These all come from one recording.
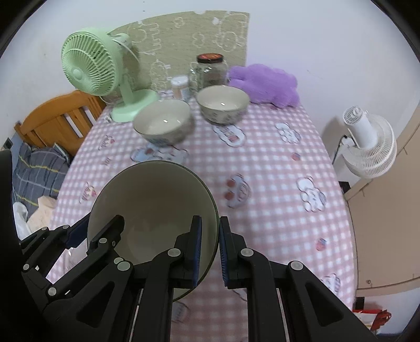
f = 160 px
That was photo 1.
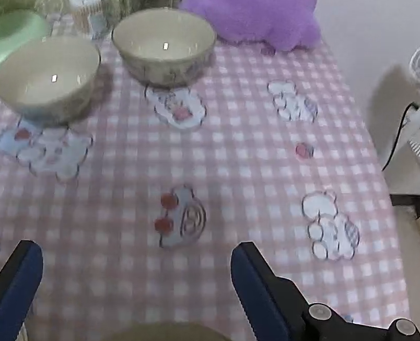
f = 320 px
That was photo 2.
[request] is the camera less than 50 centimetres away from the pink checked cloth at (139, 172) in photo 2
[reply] Yes
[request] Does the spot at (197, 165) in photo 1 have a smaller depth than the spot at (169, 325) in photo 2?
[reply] No
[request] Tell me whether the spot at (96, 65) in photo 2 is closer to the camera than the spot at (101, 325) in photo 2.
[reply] No
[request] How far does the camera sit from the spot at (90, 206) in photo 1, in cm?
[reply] ~28.2 centimetres
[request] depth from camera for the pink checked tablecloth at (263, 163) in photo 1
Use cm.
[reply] ~32.4 centimetres
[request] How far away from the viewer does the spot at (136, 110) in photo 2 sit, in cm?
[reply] ~37.6 centimetres
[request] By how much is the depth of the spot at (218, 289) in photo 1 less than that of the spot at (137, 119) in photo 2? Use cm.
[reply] 16.1 centimetres
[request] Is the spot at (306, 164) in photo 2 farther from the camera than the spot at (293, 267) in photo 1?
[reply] Yes
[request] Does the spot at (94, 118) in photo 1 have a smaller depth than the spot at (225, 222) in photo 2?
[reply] No
